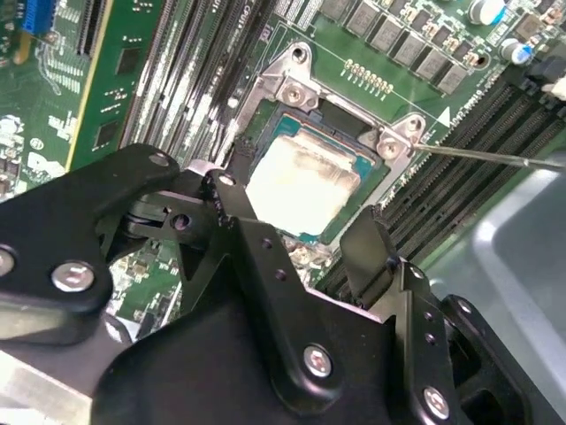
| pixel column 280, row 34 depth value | 12.7 cm |
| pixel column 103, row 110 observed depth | 12.0 cm |
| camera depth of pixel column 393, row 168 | 15.6 cm |
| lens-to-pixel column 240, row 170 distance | 15.3 cm |
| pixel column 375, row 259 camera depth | 12.4 cm |
